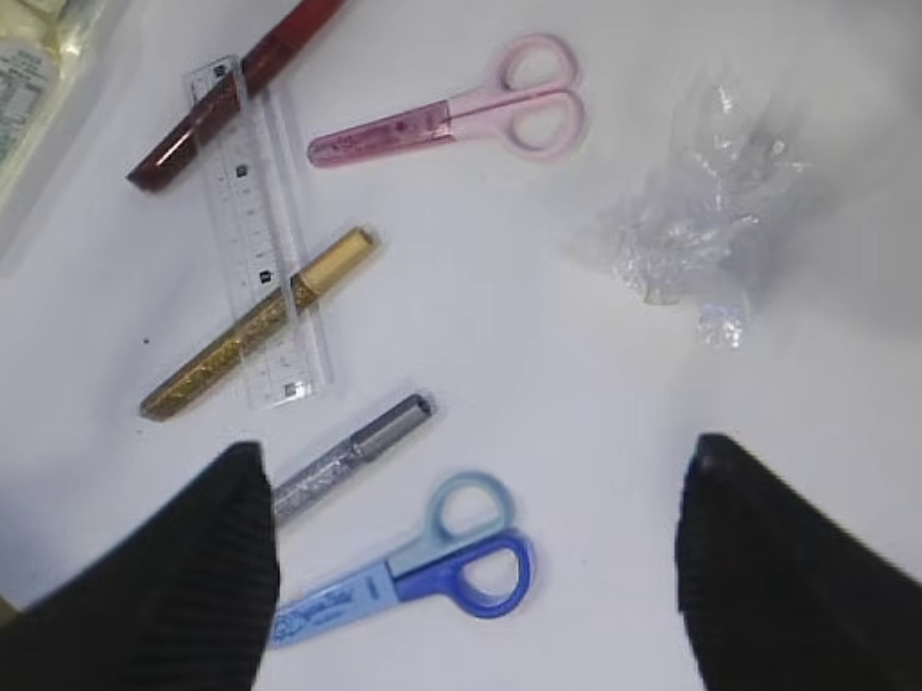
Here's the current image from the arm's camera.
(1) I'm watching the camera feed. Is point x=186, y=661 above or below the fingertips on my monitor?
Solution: below
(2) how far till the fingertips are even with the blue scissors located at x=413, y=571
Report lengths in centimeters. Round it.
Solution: 17
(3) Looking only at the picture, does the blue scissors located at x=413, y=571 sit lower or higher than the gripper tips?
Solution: lower
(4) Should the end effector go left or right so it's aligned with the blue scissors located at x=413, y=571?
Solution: left
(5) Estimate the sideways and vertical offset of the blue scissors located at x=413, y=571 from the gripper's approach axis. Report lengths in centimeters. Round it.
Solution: 2 left, 17 down
